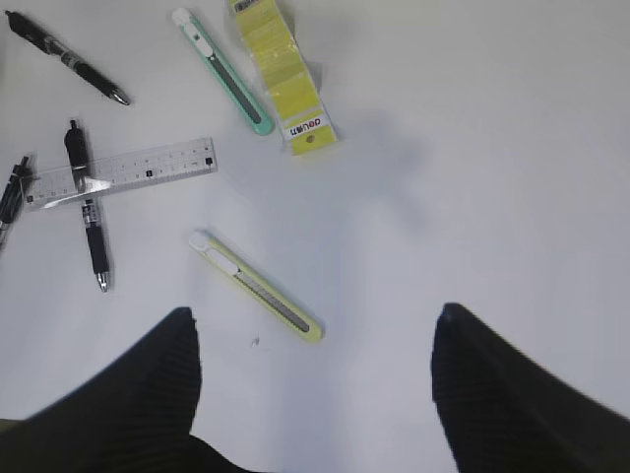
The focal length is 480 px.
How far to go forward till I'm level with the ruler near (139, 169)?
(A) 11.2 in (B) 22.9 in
A
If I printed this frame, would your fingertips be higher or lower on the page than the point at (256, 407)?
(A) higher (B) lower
A
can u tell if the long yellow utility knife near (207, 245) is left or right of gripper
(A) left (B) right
A
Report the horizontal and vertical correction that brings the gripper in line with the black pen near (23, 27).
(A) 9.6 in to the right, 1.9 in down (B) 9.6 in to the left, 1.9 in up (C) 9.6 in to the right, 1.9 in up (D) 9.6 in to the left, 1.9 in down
B
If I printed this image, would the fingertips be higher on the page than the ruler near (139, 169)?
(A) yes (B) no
B
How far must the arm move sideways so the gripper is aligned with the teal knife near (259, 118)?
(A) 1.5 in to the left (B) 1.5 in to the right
A
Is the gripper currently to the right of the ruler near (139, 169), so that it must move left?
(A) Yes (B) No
A
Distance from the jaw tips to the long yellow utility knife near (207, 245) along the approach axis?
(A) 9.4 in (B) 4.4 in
A
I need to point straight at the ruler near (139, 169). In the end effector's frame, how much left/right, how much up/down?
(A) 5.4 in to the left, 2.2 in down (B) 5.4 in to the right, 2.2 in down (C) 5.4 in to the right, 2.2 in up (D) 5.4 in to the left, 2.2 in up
A
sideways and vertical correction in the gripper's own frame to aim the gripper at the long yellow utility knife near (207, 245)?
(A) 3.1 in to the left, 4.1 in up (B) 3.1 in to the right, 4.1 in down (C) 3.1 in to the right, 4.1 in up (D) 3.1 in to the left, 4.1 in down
D
